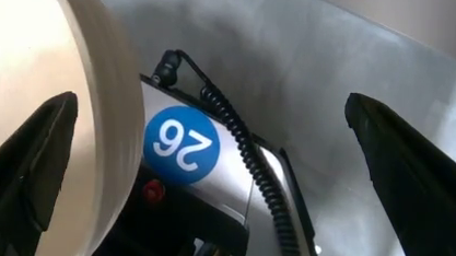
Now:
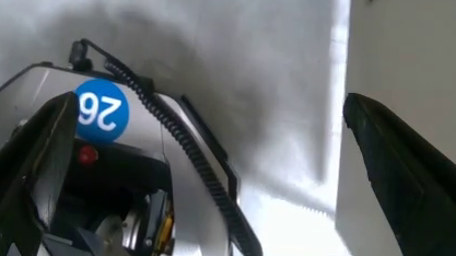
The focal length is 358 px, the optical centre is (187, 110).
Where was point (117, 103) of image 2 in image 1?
[206, 142]
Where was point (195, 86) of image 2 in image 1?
[270, 125]
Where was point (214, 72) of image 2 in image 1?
[296, 116]
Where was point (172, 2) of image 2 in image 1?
[271, 25]
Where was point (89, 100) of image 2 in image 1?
[172, 128]
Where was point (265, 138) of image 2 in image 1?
[332, 202]
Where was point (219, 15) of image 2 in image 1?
[320, 55]
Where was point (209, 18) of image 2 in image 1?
[308, 54]
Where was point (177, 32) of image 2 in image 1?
[267, 60]
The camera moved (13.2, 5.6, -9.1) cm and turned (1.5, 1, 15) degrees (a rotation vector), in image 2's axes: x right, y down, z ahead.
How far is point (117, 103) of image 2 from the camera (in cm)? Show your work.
In image 1: (206, 142)
Lens distortion: small
With the camera's turn undone = (206, 142) rotated by (-1.5, -1, -15) degrees = (209, 146)
Disparity in x = 209 - 117 = 92 px
Pixels from centre = 209 - 187 = 22 px
Depth = (focal length * move right - pixels from centre * move ahead) / disparity = (358 * 13.2 - 22 * (-9.1)) / 92 = (4725.6 - (-200.2)) / 92 = 4925.8 / 92 = 53.5 cm
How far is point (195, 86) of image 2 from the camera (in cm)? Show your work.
In image 1: (270, 125)
Lens distortion: small
With the camera's turn undone = (270, 125) rotated by (-1.5, -1, -15) degrees = (266, 113)
Disparity in x = 266 - 195 = 71 px
Pixels from centre = 266 - 187 = 79 px
Depth = (focal length * move right - pixels from centre * move ahead) / disparity = (358 * 13.2 - 79 * (-9.1)) / 71 = (4725.6 - (-718.9)) / 71 = 5444.5 / 71 = 76.7 cm
